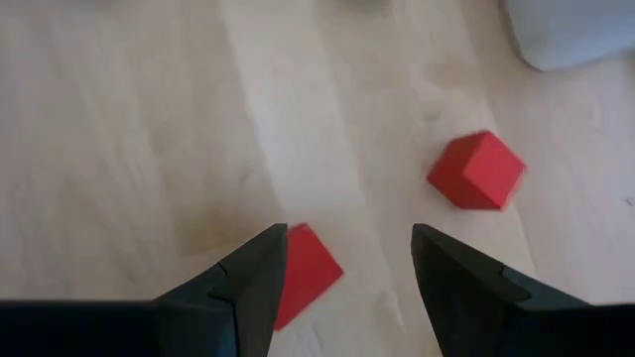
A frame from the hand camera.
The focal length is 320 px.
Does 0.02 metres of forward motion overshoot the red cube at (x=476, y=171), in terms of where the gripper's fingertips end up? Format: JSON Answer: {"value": false}
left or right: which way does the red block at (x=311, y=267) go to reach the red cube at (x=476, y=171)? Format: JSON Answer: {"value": "right"}
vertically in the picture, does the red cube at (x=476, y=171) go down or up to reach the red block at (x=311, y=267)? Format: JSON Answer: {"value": "down"}
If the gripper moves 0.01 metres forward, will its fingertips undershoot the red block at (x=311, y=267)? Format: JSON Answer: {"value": true}
